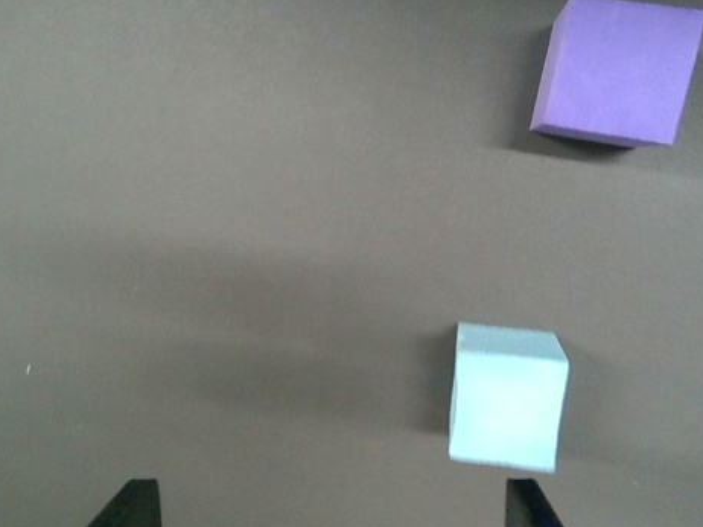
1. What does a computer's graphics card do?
It processes and produces the images shown on the screen.
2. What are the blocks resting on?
A flat grey surface
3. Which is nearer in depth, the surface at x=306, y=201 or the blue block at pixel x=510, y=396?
blue block at pixel x=510, y=396
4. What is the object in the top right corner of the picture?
It is a purple block.
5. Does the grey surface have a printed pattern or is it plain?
Plain, with a few tiny specks
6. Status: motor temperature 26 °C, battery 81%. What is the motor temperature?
26 °C
